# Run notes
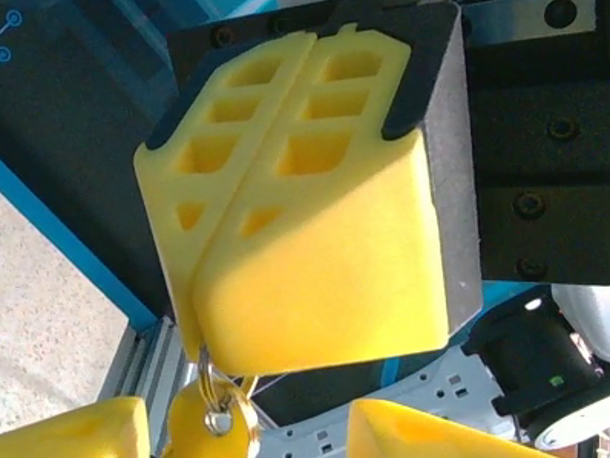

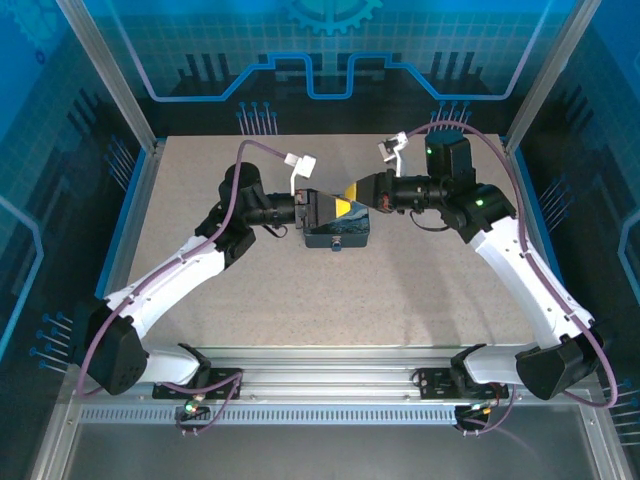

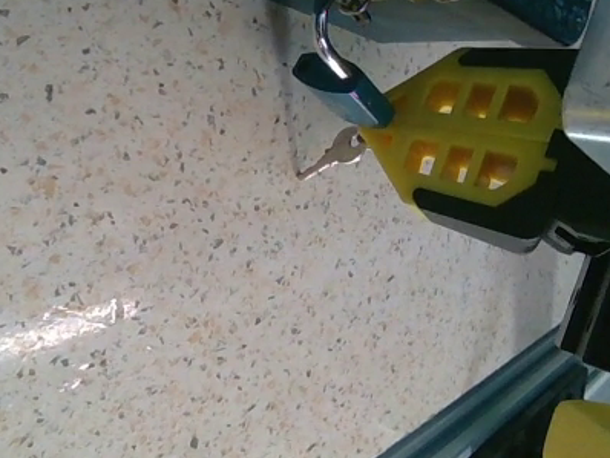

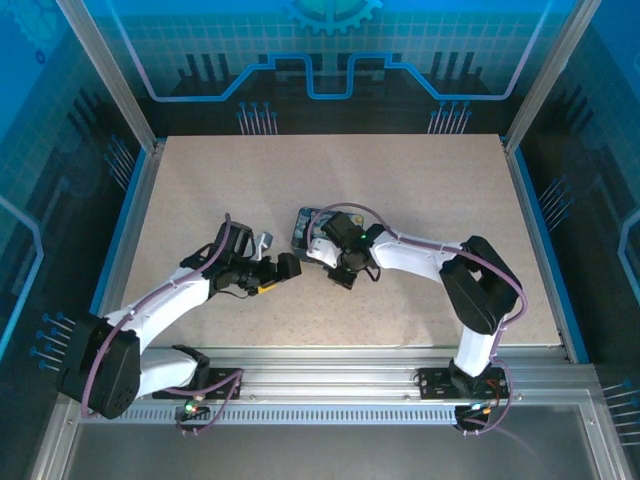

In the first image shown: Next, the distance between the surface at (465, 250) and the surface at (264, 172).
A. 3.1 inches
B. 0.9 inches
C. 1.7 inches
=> C.
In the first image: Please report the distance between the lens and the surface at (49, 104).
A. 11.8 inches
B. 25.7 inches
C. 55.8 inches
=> B.
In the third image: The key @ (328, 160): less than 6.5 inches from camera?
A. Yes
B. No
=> B.
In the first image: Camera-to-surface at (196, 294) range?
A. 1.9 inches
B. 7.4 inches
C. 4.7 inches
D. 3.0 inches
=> D.
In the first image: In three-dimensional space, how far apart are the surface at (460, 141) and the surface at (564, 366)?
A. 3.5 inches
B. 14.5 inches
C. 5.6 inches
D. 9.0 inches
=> B.
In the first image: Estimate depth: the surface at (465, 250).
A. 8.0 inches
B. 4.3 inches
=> B.
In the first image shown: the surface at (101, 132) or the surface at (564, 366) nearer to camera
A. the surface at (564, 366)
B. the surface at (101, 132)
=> A.
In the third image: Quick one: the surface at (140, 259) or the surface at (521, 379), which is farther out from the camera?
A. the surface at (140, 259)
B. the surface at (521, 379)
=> B.
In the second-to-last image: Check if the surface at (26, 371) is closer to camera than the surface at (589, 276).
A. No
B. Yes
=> B.
